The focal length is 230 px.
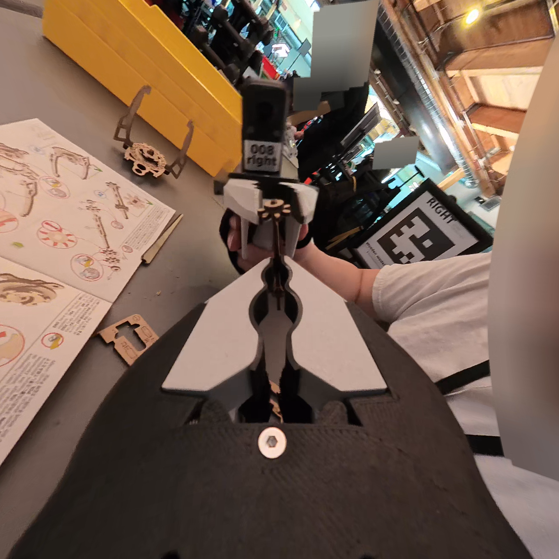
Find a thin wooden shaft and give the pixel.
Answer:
[276,242]

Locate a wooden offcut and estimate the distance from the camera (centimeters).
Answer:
(128, 339), 17.2 centimeters

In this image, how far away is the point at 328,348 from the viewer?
0.250ft

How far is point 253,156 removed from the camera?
25.1cm

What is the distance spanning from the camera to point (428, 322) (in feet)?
1.021

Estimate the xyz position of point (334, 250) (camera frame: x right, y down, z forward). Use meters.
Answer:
(0.387, -0.207, 1.655)

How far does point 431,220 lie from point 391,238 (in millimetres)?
116

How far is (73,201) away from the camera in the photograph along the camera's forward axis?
203mm

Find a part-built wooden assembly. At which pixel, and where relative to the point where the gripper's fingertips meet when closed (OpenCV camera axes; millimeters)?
(148, 157), offset (-160, -135, 134)

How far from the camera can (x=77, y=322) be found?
14.3 centimetres

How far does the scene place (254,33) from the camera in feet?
2.718

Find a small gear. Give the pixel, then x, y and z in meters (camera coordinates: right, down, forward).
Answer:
[273, 211], at (-0.003, -0.037, 0.127)

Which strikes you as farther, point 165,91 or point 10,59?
point 165,91

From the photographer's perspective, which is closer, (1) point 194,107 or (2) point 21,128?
(2) point 21,128

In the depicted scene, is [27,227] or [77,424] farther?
[27,227]

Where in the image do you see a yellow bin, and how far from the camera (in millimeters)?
[145,60], 315 millimeters

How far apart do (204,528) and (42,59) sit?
477mm

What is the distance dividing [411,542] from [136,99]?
357 mm

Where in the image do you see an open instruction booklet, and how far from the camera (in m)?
(60,230), 0.180 m

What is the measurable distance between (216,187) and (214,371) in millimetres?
167

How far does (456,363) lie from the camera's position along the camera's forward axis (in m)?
0.267

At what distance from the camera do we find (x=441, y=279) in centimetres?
34.2

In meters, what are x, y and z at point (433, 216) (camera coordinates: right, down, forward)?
(0.450, -0.184, 0.686)
